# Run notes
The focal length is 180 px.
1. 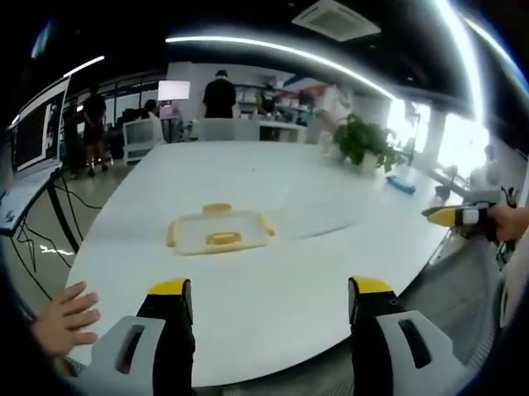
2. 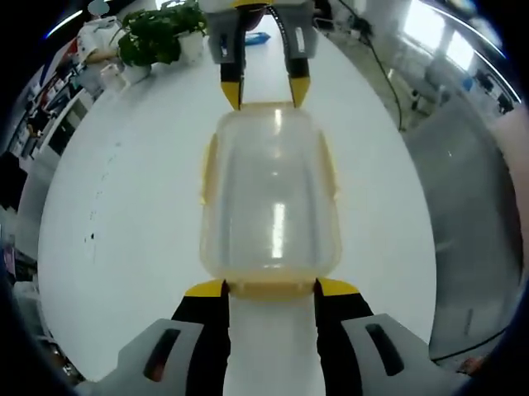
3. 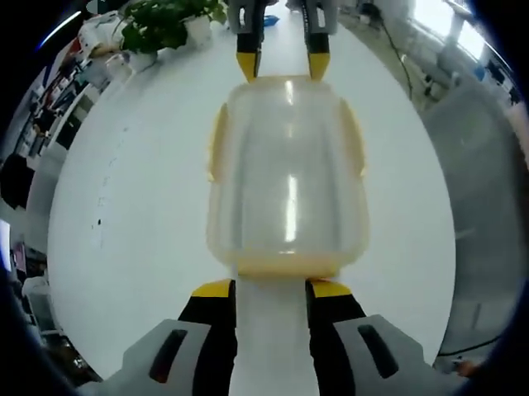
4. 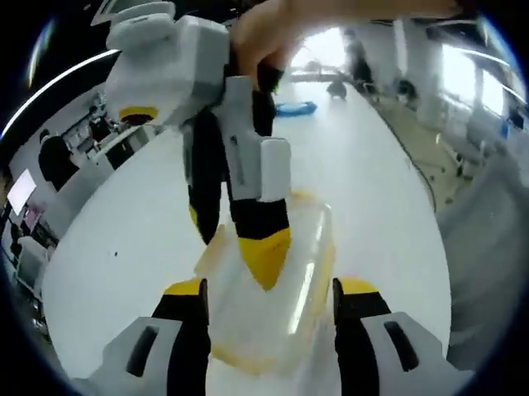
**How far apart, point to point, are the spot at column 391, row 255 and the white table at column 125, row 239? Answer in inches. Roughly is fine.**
20 inches

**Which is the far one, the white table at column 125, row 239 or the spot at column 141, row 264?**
the white table at column 125, row 239

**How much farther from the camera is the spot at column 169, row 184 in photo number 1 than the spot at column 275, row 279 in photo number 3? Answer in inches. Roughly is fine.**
13 inches

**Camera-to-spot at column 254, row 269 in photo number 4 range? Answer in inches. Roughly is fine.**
4 inches

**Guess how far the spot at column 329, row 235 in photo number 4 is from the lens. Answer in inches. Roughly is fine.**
9 inches

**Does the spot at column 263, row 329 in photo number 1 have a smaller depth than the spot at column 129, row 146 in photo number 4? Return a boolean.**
true

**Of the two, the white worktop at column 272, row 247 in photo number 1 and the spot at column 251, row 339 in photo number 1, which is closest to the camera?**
the spot at column 251, row 339 in photo number 1

